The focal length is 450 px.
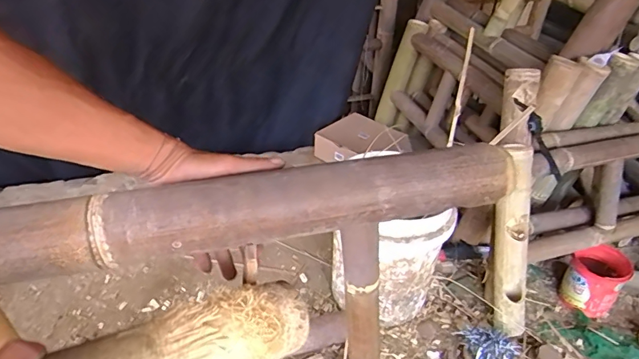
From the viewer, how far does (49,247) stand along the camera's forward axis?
1.297 feet

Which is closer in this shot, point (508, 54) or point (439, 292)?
point (439, 292)

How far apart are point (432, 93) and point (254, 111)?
2.940 feet

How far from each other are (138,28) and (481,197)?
1654mm

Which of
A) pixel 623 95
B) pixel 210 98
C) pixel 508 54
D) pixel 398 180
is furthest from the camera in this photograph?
pixel 210 98

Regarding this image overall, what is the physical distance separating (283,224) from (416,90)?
1.48 m

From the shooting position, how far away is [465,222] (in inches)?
52.73

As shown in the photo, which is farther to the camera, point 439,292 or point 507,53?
point 507,53

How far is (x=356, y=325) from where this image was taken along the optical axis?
2.307 ft

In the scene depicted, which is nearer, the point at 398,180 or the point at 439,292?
the point at 398,180

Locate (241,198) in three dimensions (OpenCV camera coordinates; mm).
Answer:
(-75, 18, 430)

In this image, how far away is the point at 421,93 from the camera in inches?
69.88

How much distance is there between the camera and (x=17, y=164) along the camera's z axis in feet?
4.46

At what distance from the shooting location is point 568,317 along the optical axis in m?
1.21

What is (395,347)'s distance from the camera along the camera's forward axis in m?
1.13

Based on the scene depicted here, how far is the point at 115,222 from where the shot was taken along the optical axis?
0.41 meters

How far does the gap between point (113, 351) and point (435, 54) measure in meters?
1.40

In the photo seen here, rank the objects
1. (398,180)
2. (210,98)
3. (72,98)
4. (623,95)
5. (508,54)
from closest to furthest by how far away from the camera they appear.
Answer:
(72,98)
(398,180)
(623,95)
(508,54)
(210,98)

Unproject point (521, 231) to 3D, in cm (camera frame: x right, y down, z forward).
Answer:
(49.3, 12.7, 109.1)

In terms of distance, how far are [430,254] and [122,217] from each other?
2.647 feet

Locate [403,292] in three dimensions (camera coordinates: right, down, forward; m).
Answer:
(0.208, 0.279, 1.110)

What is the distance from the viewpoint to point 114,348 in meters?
0.34

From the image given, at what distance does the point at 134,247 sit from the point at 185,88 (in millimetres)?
1524
